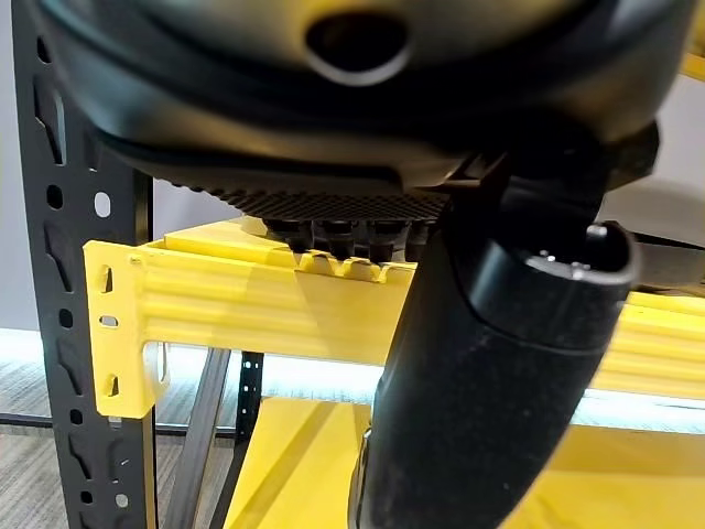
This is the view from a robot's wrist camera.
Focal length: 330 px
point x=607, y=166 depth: 6.2 centimeters
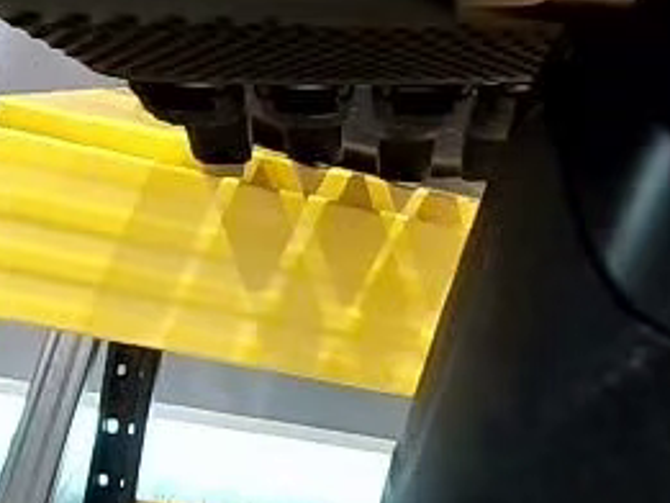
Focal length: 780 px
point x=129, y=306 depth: 21.5 centimeters
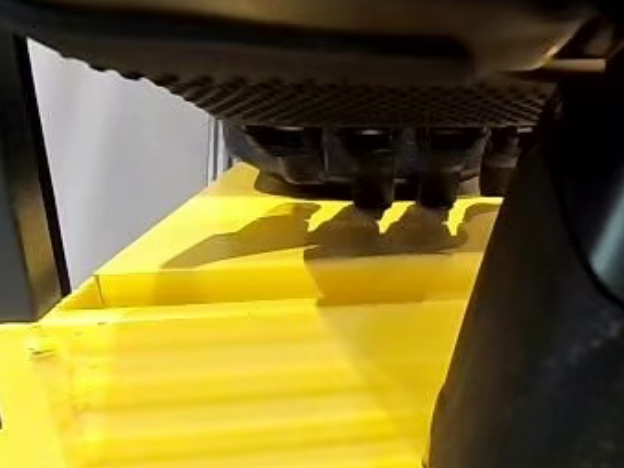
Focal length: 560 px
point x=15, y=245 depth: 13.7 centimeters
